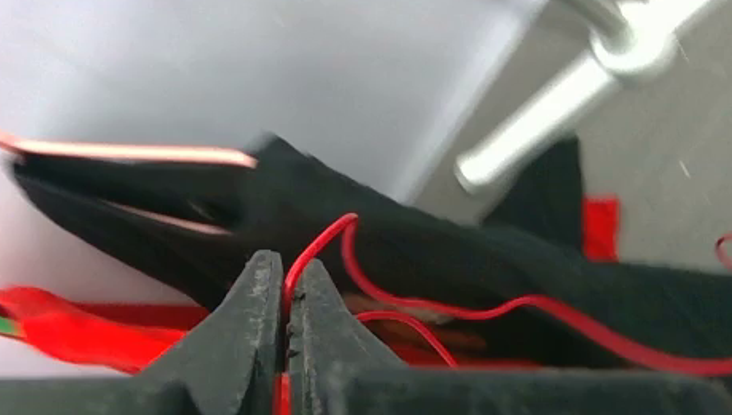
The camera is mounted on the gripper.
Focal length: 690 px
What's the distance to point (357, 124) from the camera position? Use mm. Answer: That's 668mm.
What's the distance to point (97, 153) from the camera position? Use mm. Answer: That's 345mm.
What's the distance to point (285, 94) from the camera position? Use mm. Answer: That's 606mm.
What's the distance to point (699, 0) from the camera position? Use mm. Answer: That's 555mm.
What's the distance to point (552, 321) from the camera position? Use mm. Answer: That's 255mm.
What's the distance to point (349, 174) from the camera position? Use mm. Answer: That's 697mm.
